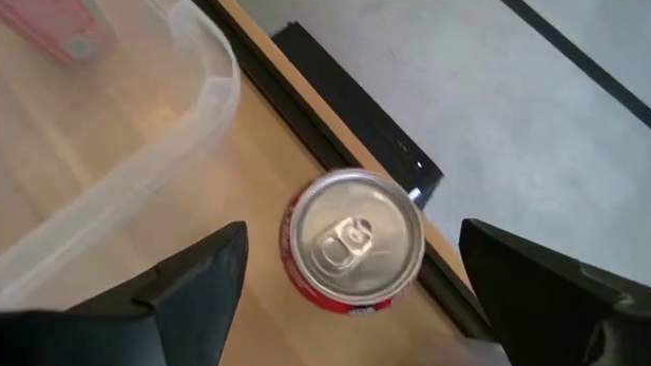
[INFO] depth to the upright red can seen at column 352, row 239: 0.144 m
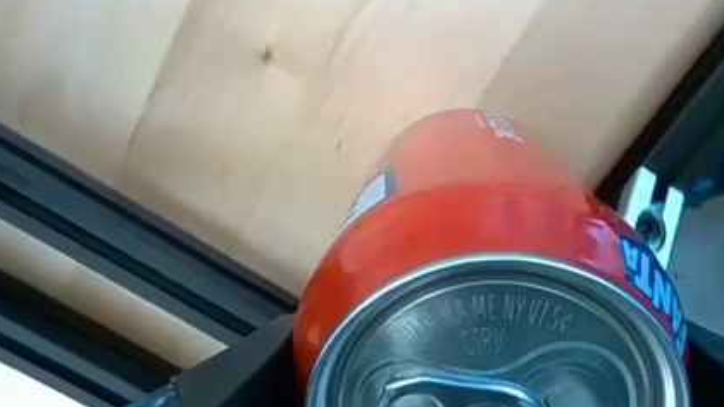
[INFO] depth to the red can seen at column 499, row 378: 0.073 m
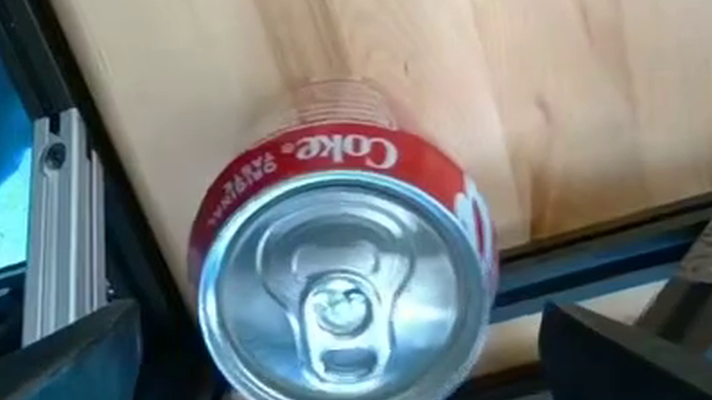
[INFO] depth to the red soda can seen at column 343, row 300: 0.125 m
